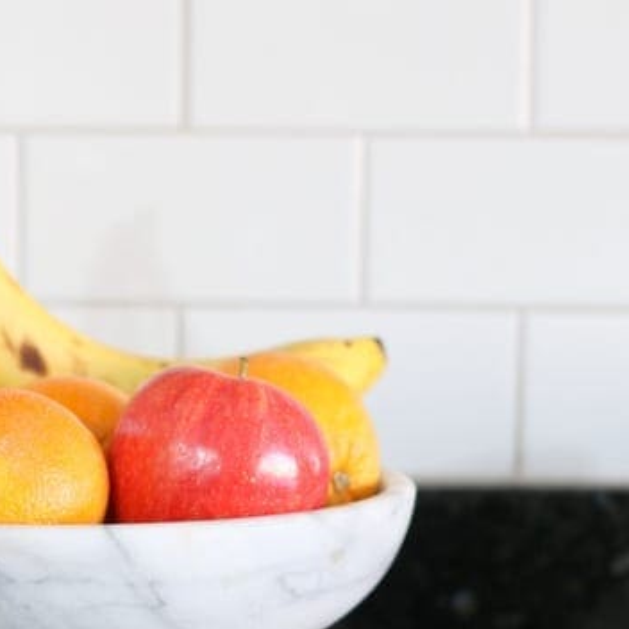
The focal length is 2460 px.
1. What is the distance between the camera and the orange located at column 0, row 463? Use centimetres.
83.2
